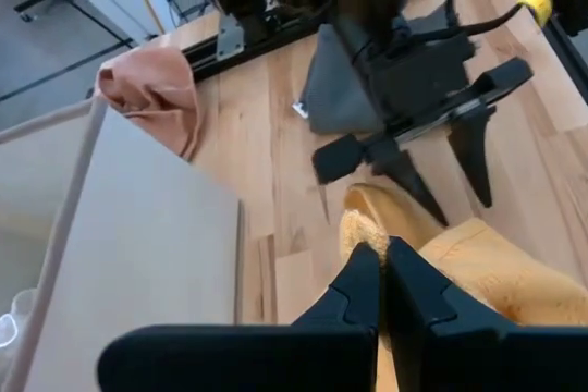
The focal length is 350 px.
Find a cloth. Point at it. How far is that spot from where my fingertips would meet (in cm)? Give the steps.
Where the fingertips would meet: at (378, 261), depth ≈ 11.0 cm
Cloth: at (145, 85), depth ≈ 50.6 cm
Ahead = object depth - fingertip depth = 50.6 - 11.0 = 39.6 cm
Right of the fingertips ≈ -30.1 cm
Down from the fingertips ≈ -18.4 cm
Total distance = √(ahead² + right² + down²) = √(39.6² + (-30.1)² + (-18.4)²) = 53.0 cm
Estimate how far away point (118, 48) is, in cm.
247.9
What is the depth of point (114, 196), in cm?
26.8
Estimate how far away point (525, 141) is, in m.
0.375
